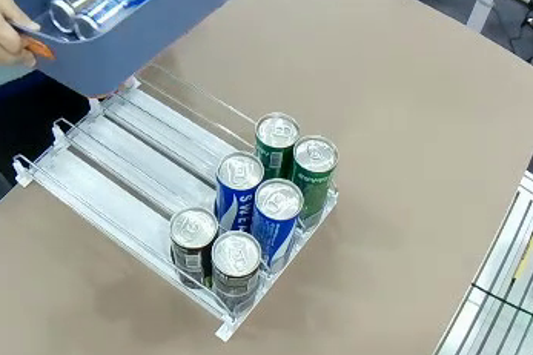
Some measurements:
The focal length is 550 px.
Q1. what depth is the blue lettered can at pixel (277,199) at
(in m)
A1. Approximately 0.584 metres

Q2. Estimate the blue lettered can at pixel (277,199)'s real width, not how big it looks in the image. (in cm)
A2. Approximately 4.9 centimetres

